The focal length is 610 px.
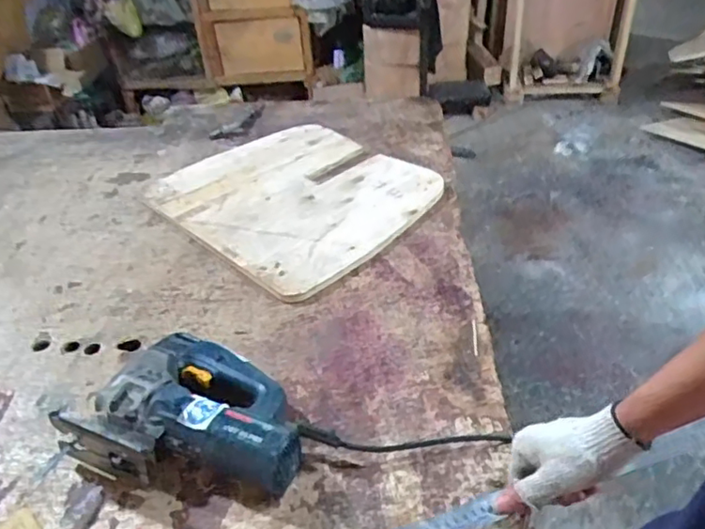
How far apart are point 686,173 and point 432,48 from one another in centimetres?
101.6

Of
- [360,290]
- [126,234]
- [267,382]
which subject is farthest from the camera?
[126,234]

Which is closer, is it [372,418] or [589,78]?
[372,418]

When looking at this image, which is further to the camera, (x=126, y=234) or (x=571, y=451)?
(x=126, y=234)

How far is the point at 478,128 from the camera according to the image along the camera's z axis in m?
2.473

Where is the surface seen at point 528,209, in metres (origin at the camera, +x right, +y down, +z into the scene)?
(0.620, -0.195, 2.154)

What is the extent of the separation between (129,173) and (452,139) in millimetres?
1496

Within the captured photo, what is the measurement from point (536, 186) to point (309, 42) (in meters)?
1.097

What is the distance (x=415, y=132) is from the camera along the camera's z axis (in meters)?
1.217

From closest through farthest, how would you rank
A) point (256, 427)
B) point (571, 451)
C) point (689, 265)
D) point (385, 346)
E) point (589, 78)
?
point (571, 451) < point (256, 427) < point (385, 346) < point (689, 265) < point (589, 78)

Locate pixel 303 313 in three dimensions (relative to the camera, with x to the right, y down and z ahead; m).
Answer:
(-0.068, 0.068, 0.856)

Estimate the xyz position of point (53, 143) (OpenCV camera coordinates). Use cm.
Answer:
(-66.5, -26.9, 135.7)

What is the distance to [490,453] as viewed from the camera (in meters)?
0.663

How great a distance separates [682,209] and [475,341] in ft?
5.188

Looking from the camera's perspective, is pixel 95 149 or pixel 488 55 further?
pixel 488 55

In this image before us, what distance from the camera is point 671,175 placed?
2.156m

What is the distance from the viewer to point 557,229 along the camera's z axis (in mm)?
2078

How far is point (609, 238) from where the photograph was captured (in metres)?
2.015

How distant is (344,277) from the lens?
2.974ft

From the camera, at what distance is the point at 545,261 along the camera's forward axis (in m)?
1.960

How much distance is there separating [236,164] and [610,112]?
1.835 metres

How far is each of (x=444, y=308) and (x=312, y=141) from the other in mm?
513

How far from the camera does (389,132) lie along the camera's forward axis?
1248mm
